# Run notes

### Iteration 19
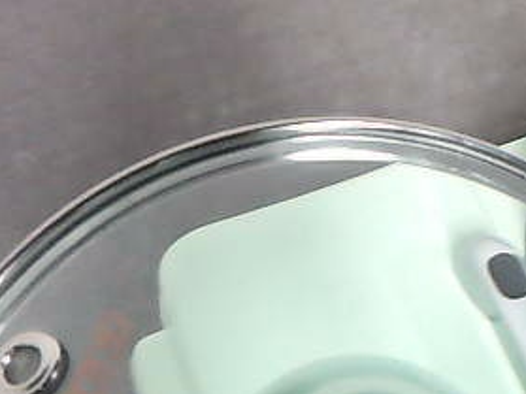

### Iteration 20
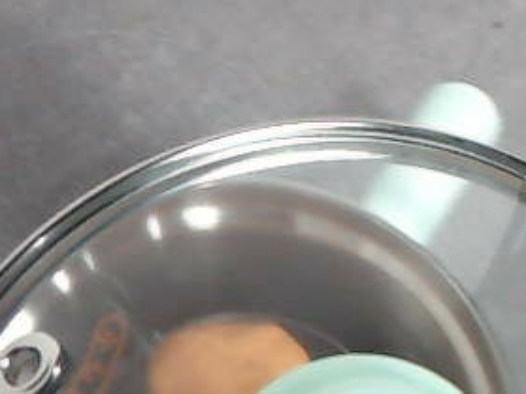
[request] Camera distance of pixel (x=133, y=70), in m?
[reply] 0.473 m
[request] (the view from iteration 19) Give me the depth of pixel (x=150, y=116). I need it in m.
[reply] 0.544 m
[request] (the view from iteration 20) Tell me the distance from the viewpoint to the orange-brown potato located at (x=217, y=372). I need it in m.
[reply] 0.185 m
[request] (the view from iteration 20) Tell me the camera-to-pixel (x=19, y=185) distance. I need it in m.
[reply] 0.435 m
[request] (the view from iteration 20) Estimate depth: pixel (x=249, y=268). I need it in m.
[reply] 0.184 m
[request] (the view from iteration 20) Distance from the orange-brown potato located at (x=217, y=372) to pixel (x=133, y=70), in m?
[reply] 0.312 m
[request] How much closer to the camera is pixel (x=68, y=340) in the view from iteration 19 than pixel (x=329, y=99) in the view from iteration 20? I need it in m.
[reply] 0.299 m
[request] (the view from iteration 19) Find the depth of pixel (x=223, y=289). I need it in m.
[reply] 0.203 m
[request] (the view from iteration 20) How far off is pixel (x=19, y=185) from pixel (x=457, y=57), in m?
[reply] 0.245 m
